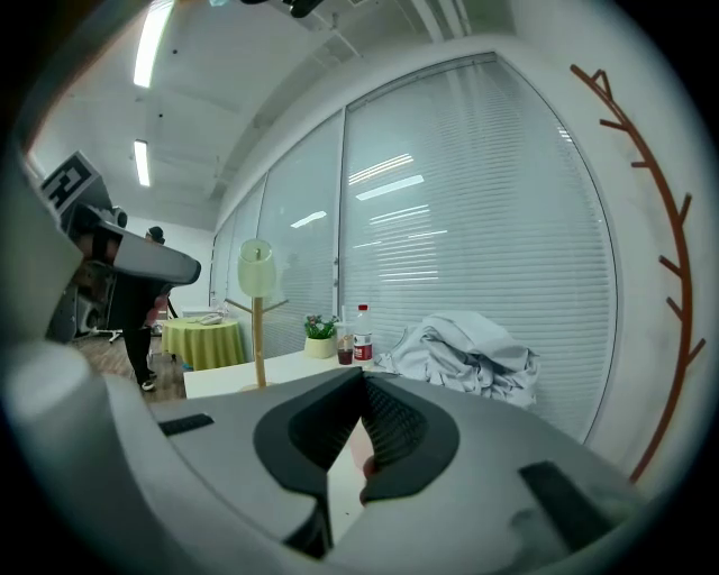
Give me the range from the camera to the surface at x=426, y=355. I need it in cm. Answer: I'd estimate 40.7 cm.
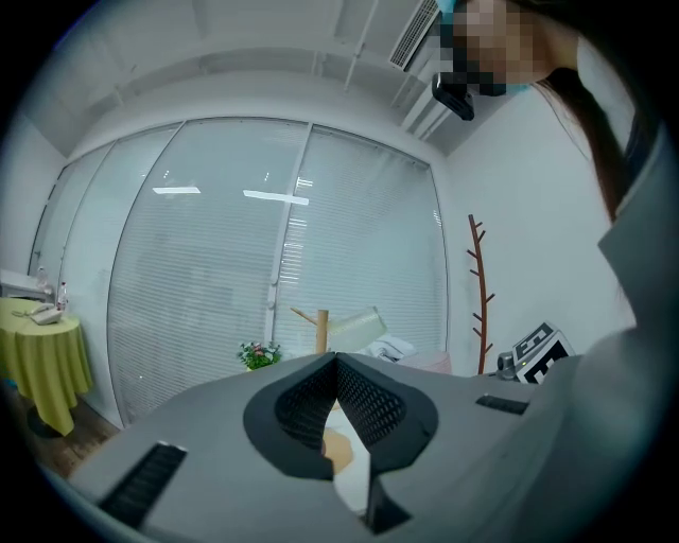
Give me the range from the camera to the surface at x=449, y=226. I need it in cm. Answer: I'd estimate 106.7 cm.
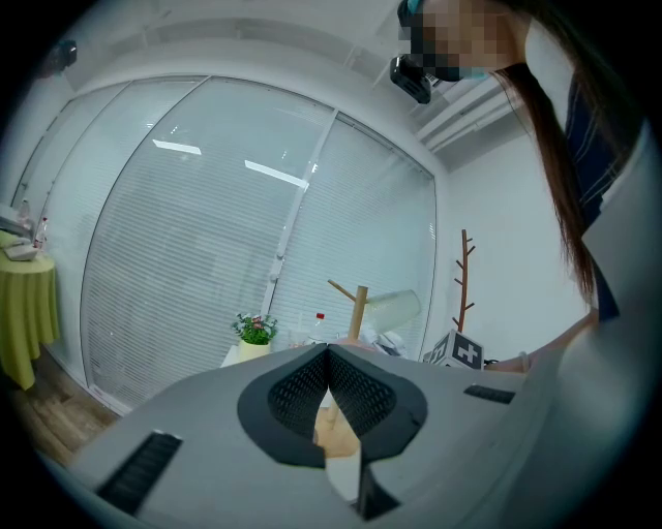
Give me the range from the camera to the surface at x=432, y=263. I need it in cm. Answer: I'd estimate 106.8 cm.
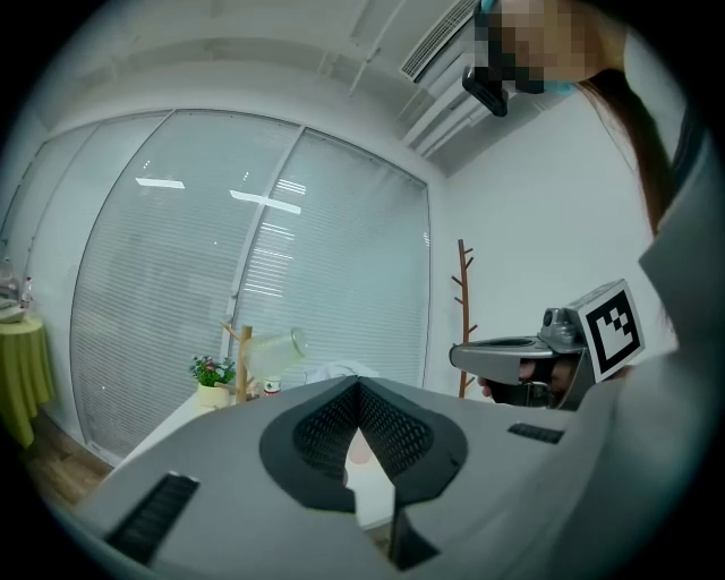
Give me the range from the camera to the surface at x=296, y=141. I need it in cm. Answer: I'd estimate 83.2 cm.
